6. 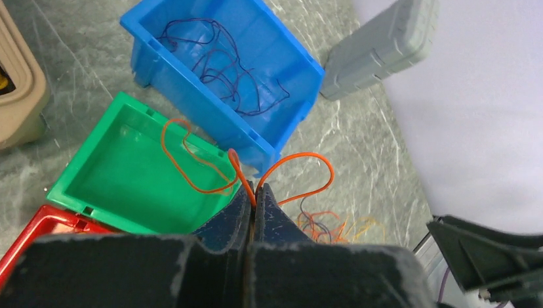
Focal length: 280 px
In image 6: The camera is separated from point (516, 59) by 474 mm.
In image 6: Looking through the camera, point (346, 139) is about 553 mm away.
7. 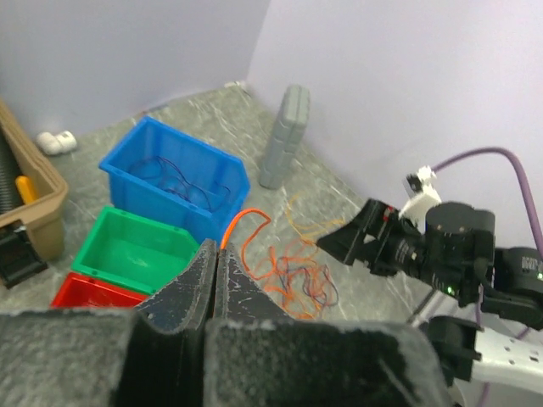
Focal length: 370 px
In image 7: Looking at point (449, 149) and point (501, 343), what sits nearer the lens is point (501, 343).
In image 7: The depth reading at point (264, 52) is 949 mm.
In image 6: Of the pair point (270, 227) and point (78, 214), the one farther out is point (78, 214).
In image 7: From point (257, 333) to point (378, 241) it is 511 mm.
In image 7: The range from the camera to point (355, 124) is 865 mm.
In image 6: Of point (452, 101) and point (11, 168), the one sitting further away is point (452, 101).
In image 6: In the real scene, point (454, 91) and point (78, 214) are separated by 653 mm, point to point.
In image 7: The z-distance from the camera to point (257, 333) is 33 mm.
